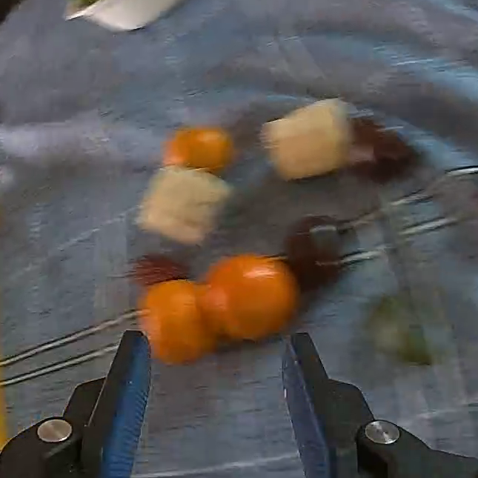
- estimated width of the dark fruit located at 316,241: 24 millimetres
